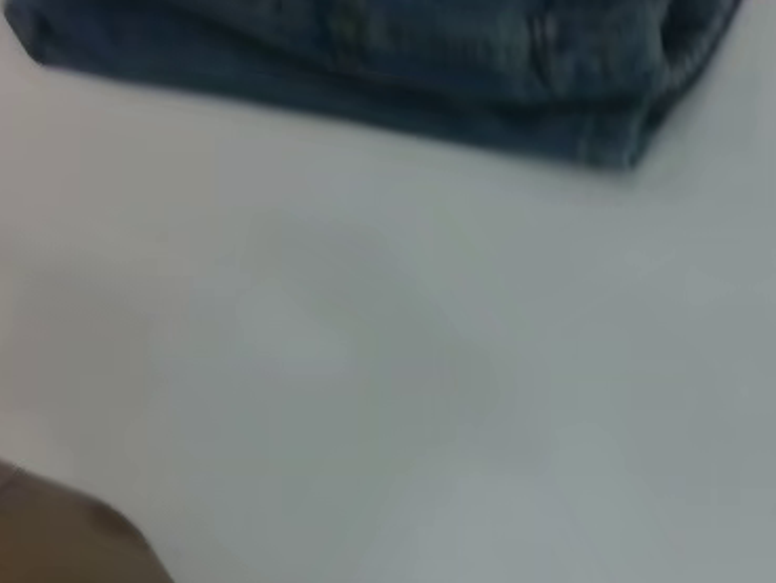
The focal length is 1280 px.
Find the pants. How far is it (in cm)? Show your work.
Location: (406, 32)
Endpoints: (28, 53), (713, 53)
Apparent size = 713 - 28 = 685 px
Actual size ≈ 26.0 cm
Depth = focal length × actual size / apparent size = 1280 × 26.0 / 685 = 48.6 cm
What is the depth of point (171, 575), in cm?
45.0
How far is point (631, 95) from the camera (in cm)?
45.4
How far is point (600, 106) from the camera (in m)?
0.460
